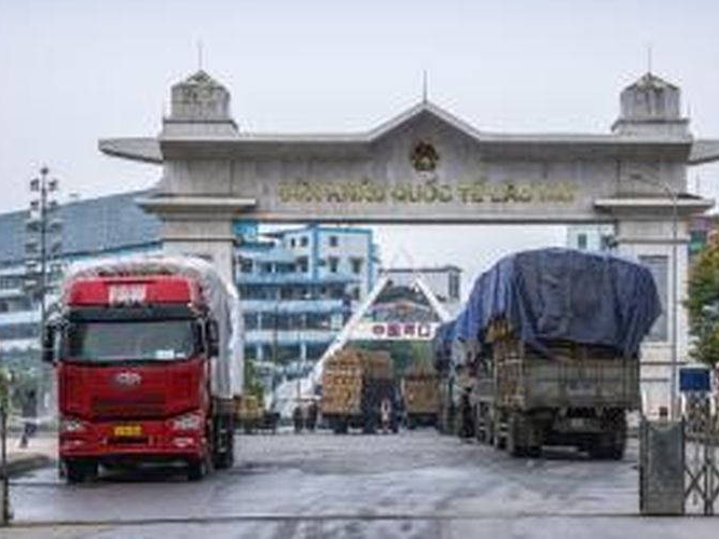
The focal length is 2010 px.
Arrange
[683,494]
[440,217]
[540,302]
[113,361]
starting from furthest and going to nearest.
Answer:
[440,217] → [540,302] → [113,361] → [683,494]

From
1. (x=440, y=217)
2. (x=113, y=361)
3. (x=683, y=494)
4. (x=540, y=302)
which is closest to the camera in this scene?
(x=683, y=494)

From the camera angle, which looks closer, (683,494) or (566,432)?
(683,494)

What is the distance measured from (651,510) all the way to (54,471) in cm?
1542

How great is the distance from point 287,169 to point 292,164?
21 centimetres

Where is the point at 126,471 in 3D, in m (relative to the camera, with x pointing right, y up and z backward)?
(-3.75, -3.26, -32.45)

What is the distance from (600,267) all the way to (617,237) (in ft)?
65.5

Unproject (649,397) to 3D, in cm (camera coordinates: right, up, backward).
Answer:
(824, -363, -5715)

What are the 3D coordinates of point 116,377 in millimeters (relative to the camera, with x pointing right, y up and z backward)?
(-3361, -1501, -27904)

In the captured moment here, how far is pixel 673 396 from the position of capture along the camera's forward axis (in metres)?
55.8

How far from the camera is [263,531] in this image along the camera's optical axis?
19.7m

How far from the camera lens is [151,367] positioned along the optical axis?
2795cm

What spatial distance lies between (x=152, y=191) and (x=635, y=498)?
34.0m

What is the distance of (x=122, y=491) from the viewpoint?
2733 centimetres

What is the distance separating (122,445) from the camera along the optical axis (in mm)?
28264

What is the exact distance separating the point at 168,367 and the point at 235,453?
14.8 m

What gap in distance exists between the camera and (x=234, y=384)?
123ft

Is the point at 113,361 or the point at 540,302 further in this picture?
the point at 540,302

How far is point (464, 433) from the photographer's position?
51.4 meters

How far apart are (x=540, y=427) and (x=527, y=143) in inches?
780

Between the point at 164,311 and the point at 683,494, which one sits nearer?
the point at 683,494

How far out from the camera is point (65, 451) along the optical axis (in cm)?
2864

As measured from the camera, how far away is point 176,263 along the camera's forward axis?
30011 millimetres
